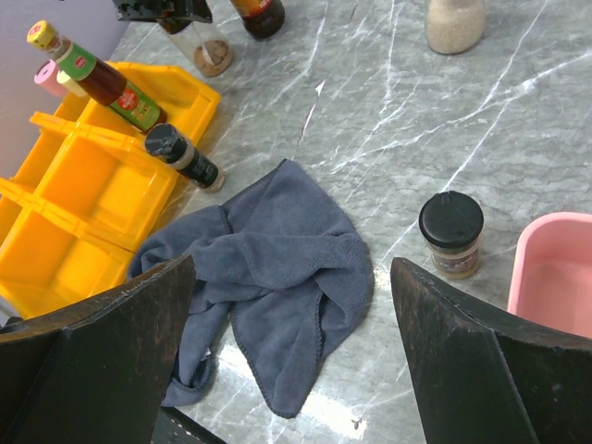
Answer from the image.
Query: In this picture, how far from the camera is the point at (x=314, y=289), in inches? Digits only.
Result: 14.2
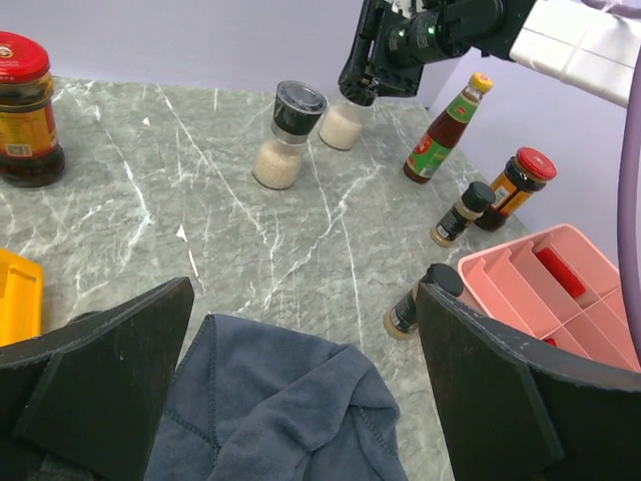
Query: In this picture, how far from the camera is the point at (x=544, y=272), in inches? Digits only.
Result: 21.2
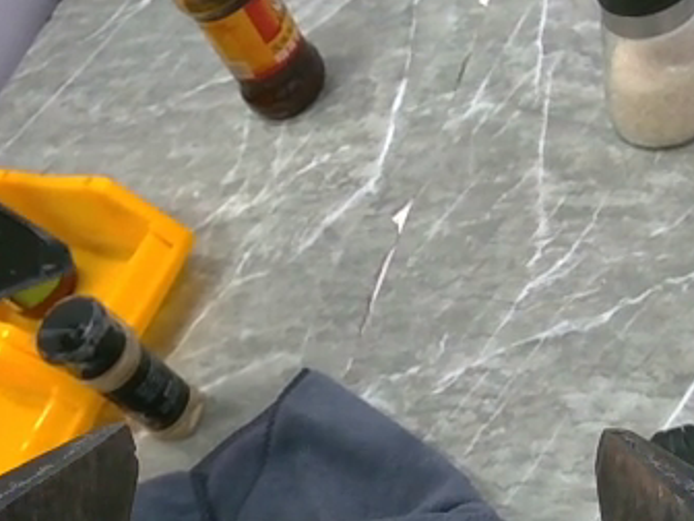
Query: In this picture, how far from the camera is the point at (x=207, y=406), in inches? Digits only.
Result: 19.5
